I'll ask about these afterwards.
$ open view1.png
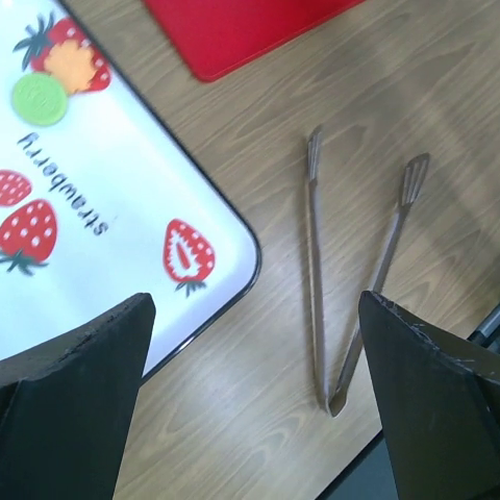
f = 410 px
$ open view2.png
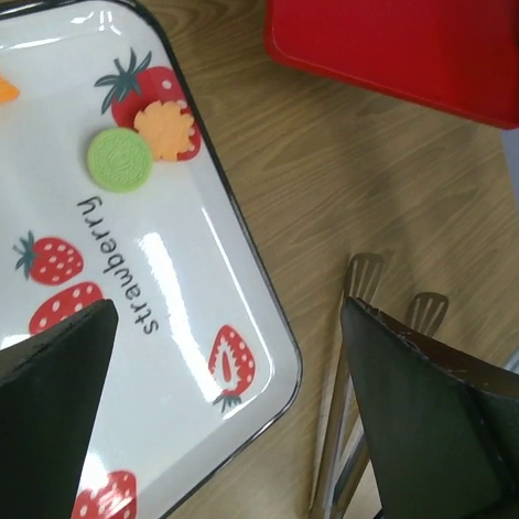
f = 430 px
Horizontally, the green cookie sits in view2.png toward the left.
